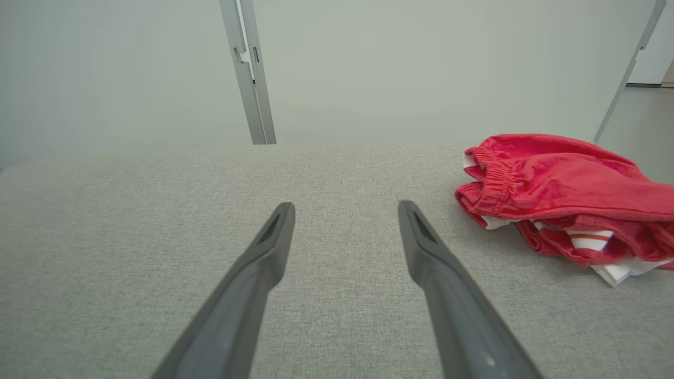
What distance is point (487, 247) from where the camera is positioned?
0.238m

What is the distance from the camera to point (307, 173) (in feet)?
1.171

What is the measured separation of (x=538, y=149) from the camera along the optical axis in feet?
0.885

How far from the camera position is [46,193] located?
0.346 metres

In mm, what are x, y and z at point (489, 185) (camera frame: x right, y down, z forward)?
(128, -3, 215)

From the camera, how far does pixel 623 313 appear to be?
0.181m

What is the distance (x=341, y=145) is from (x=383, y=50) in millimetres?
352

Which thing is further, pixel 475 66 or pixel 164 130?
pixel 164 130

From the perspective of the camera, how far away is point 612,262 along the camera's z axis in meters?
0.202

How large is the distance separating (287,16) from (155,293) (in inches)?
25.37

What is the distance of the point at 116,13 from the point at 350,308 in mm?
875

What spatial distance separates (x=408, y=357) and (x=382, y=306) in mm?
37

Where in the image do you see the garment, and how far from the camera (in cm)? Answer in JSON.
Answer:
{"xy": [558, 183], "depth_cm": 20.4}

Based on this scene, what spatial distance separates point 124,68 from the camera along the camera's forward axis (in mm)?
689

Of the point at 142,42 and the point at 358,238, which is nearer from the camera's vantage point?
the point at 358,238

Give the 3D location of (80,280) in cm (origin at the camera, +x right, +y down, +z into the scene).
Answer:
(-22.7, 8.1, 22.0)

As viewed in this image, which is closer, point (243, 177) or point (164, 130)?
point (243, 177)

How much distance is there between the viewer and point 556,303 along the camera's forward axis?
19.1 centimetres
